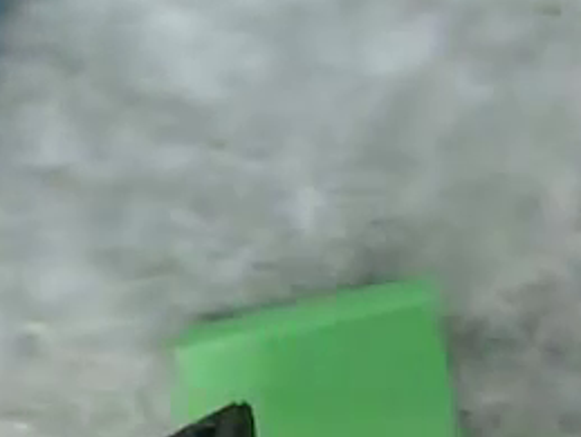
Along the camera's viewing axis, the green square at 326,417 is 13.6 centimeters out.
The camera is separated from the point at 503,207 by 14.1 centimeters.
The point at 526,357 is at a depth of 14.5 centimeters.
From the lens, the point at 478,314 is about 14.3 centimeters away.
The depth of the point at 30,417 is 14.0 centimeters.
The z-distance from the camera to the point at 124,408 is 14.1 centimeters.
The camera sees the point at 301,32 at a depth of 13.4 centimeters.
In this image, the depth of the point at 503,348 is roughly 14.4 centimeters.
